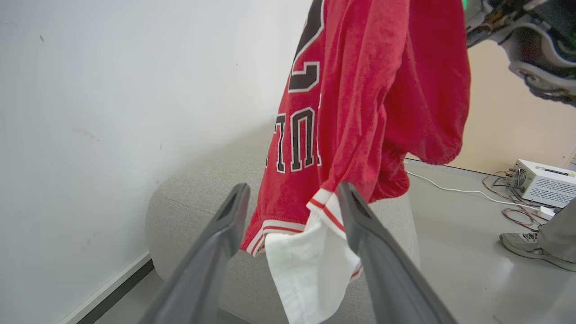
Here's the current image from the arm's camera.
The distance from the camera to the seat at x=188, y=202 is 44 cm.
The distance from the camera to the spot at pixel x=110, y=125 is 45 cm.
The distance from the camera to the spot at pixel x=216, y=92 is 72 cm.
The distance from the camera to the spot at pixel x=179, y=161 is 65 cm.
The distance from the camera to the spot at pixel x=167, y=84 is 55 cm.
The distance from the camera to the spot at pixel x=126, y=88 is 46 cm.
